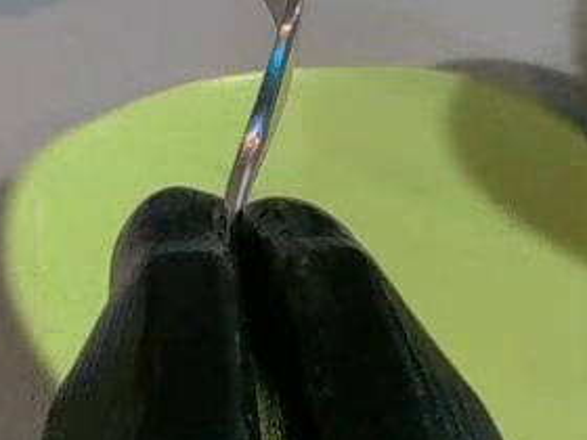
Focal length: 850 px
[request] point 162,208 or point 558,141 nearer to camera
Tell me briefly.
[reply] Point 162,208 is closer.
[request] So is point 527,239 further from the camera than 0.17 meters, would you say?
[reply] yes
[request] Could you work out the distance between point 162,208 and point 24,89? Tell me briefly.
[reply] approx 0.190 meters
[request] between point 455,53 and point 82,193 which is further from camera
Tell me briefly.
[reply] It would be point 455,53.
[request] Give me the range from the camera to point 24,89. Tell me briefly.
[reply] Close to 0.263 meters.
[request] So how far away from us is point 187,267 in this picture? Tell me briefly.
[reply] I'd say 0.075 meters.
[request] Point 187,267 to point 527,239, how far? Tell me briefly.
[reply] That's roughly 0.214 meters.
